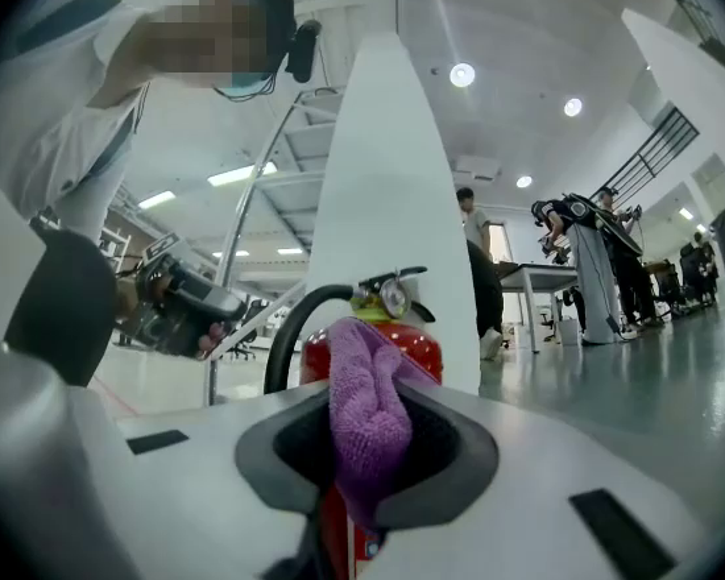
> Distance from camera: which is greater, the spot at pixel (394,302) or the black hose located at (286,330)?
the spot at pixel (394,302)
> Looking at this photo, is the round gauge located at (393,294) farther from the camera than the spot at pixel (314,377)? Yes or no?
yes
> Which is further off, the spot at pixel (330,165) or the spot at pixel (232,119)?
the spot at pixel (232,119)
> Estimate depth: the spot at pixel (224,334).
0.22 metres
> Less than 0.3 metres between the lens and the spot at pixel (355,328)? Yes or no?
yes
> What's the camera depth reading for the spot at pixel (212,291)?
0.19 metres
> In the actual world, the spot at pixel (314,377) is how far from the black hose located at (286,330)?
0.04 metres
